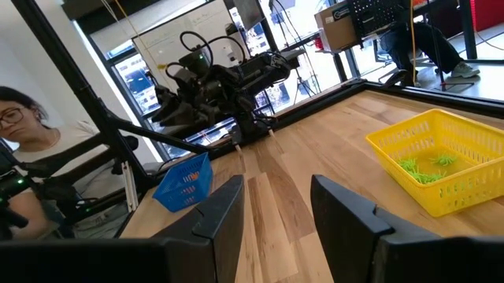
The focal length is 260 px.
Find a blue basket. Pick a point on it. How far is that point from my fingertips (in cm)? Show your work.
Where the fingertips would meet: at (282, 185), depth ≈ 10.9 cm
Blue basket: at (183, 189), depth ≈ 53.3 cm
Forward = object depth - fingertip depth = 53.3 - 10.9 = 42.4 cm
Right of the fingertips ≈ -16.7 cm
Down from the fingertips ≈ 8.1 cm
Distance = √(forward² + right² + down²) = √(42.4² + (-16.7)² + 8.1²) = 46.3 cm
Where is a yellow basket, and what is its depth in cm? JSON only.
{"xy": [438, 133], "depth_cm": 37.3}
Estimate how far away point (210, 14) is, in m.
2.82
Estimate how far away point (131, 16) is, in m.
3.16
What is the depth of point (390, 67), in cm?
333.7
